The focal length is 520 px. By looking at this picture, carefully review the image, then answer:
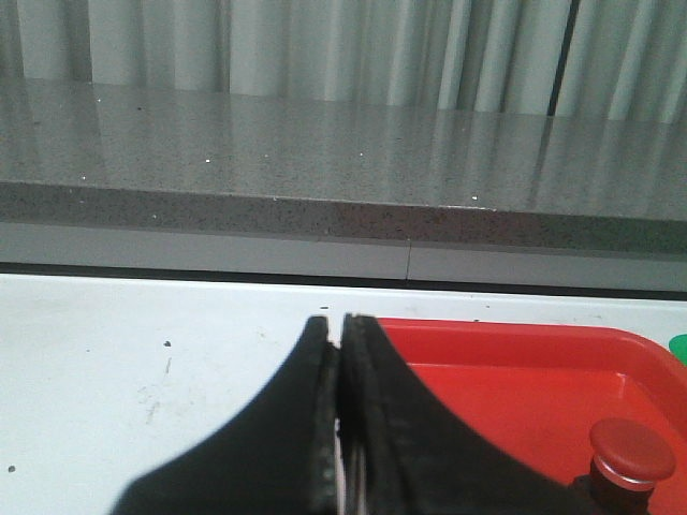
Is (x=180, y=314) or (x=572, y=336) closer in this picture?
(x=572, y=336)

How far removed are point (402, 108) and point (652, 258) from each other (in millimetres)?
608

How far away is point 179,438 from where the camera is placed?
0.345 metres

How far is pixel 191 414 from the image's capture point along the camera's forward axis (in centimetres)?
36.6

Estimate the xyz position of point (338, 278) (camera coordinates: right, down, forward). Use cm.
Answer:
(-0.6, 4.8, 56.3)

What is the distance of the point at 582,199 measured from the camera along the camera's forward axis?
58.4 centimetres

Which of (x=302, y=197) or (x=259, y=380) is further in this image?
(x=302, y=197)

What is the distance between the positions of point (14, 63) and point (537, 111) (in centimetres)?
106.5

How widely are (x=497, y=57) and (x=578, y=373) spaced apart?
2.445 ft

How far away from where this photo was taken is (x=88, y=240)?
1.744 ft

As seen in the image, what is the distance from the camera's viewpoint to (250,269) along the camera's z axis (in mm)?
553

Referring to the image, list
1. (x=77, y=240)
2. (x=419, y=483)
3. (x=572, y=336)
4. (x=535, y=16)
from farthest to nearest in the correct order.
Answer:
(x=535, y=16) > (x=77, y=240) > (x=572, y=336) > (x=419, y=483)

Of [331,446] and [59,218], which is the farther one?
[59,218]

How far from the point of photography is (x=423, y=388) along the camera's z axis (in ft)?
0.285

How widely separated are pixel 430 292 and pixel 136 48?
828 mm

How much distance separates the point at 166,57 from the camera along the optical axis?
3.455 ft

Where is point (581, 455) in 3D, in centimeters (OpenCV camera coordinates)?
(15.7, 14.7, 35.2)

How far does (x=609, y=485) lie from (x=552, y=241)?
0.322 metres

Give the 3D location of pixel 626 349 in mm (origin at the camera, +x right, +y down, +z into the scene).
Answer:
(233, 95, 438)

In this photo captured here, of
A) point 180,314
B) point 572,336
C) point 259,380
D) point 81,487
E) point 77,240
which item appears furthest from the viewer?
point 77,240

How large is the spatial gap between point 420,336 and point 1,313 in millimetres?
364

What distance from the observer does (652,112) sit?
1124mm

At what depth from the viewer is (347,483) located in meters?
0.096
